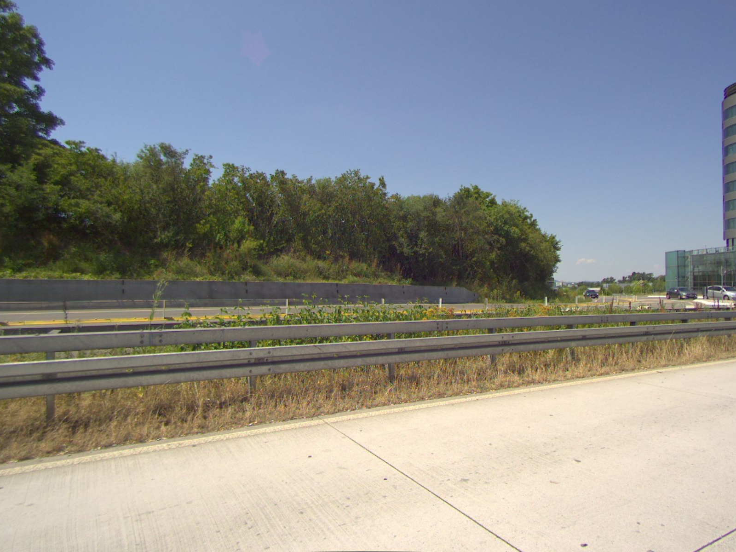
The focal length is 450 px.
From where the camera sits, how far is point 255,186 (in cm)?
2526

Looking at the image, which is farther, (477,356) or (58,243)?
(58,243)

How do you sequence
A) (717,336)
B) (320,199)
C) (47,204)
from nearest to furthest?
(717,336)
(47,204)
(320,199)

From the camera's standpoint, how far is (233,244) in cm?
2223

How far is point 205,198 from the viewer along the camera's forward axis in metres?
25.4

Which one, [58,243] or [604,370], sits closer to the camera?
[604,370]

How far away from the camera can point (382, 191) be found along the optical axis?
2828cm

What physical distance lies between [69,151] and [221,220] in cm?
687

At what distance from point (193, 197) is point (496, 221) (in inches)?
993

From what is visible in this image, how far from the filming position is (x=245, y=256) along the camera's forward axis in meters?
22.0

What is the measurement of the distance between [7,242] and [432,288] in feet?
72.6

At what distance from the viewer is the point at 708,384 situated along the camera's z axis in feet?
22.0

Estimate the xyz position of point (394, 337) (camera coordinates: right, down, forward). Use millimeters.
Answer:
(443, 965, 7403)

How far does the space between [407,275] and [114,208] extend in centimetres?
1621

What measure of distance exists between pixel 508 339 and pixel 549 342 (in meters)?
0.97

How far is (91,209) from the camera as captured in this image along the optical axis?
1839 centimetres

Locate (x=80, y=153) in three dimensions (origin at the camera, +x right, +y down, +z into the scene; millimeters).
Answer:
(-12783, -5226, 20214)

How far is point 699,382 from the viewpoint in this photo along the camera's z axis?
265 inches

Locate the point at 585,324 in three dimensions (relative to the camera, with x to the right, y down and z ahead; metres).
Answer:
(4.28, 0.91, 8.90)

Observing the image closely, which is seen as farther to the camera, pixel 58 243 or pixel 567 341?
pixel 58 243

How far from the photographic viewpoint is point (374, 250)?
1135 inches

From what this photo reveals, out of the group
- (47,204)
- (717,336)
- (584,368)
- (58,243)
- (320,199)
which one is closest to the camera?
(584,368)

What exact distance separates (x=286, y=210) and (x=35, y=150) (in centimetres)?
1201
